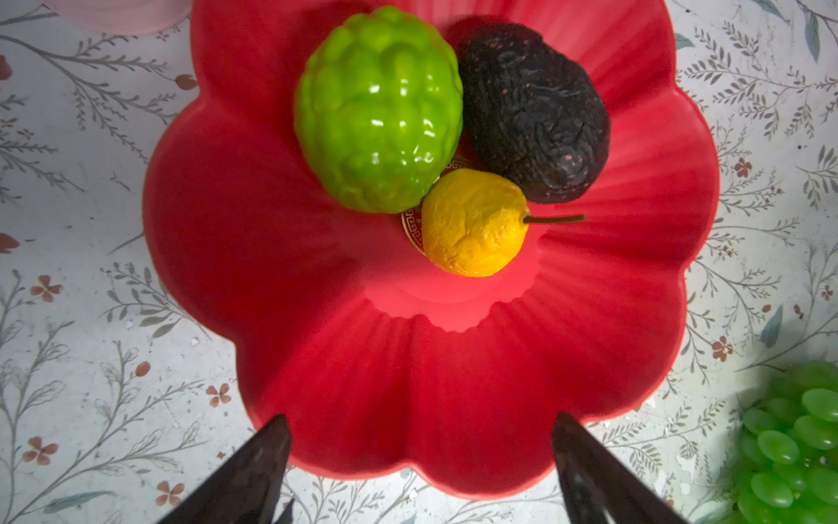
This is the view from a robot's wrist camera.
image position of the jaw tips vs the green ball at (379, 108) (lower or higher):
lower
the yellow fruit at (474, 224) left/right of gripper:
right
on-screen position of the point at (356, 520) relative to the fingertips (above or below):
below
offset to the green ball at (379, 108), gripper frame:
left by 1 centimetre; up by 9 centimetres; forward by 5 centimetres
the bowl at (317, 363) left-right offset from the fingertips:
left by 5 centimetres
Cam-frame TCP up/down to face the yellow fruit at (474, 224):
up
